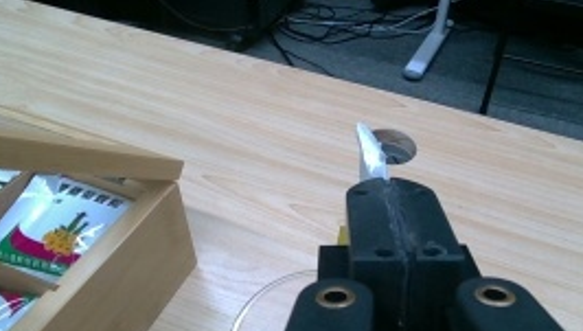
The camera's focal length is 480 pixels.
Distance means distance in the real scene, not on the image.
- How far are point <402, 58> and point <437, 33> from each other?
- 0.20 metres.
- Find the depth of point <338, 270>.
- 0.09 metres.
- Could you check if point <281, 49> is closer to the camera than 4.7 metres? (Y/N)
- Y.
